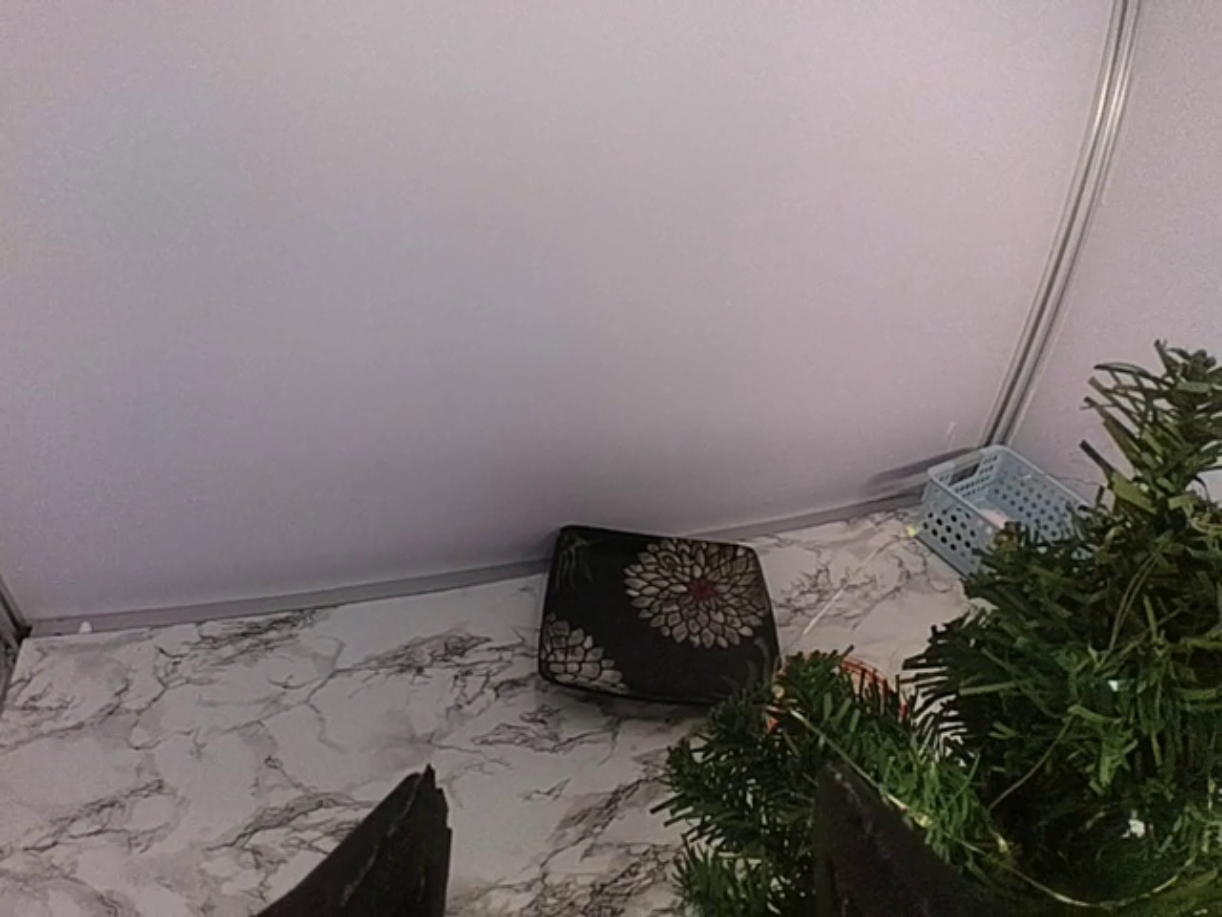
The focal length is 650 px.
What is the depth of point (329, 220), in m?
0.383
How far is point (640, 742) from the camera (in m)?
0.446
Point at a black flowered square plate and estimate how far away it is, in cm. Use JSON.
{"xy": [652, 619], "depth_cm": 54.2}
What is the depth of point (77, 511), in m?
0.398
